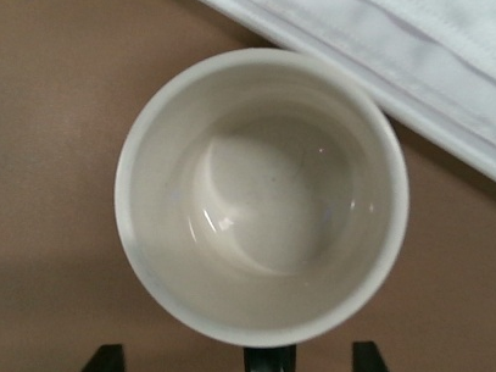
### Please work out how wide the mug at x=261, y=189 is. [centimeters]
approximately 10.3 cm

### From where this photo was taken, how far away is the mug at x=261, y=189? [centimeters]
approximately 21.8 cm

